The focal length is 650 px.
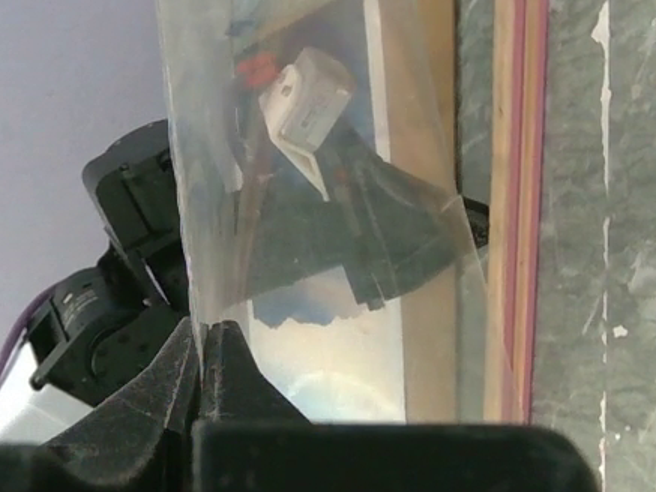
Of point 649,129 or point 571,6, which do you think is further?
point 571,6

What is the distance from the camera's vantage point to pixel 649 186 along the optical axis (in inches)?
14.06

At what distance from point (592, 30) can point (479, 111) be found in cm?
8.9

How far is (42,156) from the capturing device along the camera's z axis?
0.69m

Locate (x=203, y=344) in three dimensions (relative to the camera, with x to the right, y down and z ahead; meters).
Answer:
(-0.023, 0.018, 0.118)

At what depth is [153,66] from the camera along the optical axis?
750mm

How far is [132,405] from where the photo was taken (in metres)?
0.09

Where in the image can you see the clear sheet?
(296,41)

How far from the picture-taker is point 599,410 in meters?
0.40

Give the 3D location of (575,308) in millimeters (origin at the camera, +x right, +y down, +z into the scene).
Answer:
(142, 36, 402)

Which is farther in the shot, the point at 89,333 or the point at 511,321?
the point at 511,321

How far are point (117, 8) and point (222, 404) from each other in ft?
2.42

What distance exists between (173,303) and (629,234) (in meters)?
0.25

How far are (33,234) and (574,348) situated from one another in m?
0.56

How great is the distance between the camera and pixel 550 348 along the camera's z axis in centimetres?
42.1

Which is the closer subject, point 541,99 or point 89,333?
point 89,333

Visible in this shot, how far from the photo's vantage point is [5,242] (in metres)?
0.68

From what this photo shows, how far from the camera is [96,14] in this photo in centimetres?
71.1
